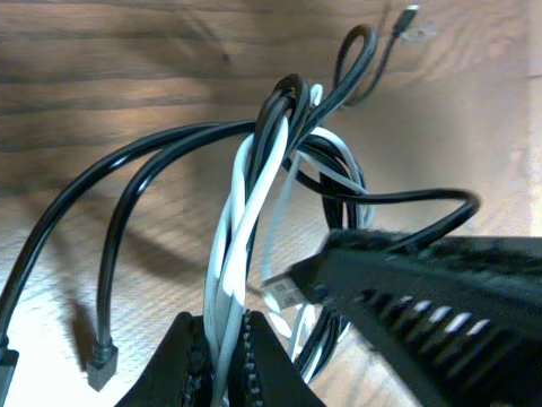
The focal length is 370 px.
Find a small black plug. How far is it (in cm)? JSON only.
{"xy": [104, 355], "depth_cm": 14.4}
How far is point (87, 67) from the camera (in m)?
0.141
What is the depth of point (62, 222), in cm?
13.7
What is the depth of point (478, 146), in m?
0.488
